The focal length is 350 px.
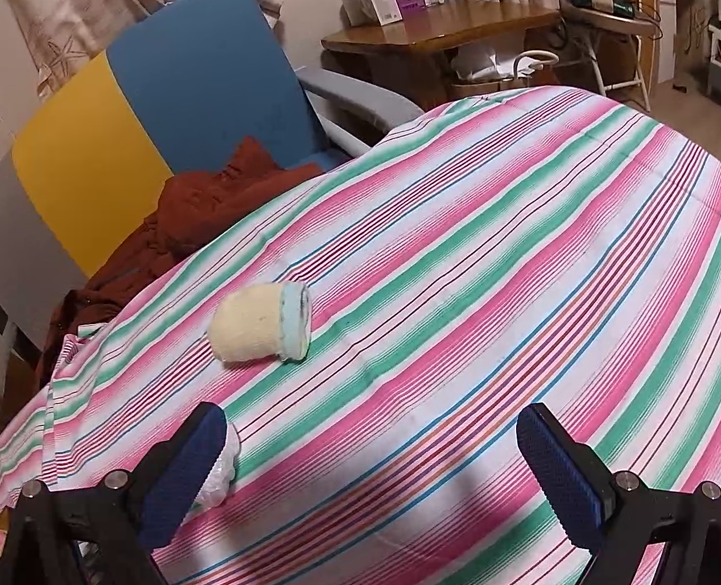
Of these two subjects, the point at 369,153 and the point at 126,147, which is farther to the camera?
the point at 126,147

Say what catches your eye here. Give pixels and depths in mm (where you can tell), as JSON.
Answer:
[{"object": "wooden desk", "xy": [441, 26], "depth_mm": 670}, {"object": "white wad", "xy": [222, 467]}, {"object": "sock", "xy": [262, 324], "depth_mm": 246}]

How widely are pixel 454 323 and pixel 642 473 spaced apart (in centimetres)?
16.0

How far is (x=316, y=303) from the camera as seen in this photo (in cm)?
27.8

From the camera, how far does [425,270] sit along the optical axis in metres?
0.26

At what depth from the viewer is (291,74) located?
77.5 cm

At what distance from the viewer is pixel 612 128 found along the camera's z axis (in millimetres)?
295

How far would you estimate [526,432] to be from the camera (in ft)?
0.32

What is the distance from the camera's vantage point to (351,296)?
0.27 m

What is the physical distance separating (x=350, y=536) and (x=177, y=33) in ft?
3.34

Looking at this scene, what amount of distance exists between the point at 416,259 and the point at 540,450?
20.1cm

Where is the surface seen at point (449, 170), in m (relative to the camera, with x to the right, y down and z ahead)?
(0.086, -0.119, 0.321)

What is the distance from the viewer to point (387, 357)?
0.23 m

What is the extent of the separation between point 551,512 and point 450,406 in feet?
0.30

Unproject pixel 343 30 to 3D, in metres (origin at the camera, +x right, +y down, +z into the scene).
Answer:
(-0.062, -0.878, 0.934)

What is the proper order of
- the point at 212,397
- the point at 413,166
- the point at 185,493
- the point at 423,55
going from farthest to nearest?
1. the point at 423,55
2. the point at 413,166
3. the point at 212,397
4. the point at 185,493

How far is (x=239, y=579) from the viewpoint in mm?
163

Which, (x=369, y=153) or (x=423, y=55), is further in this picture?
(x=423, y=55)
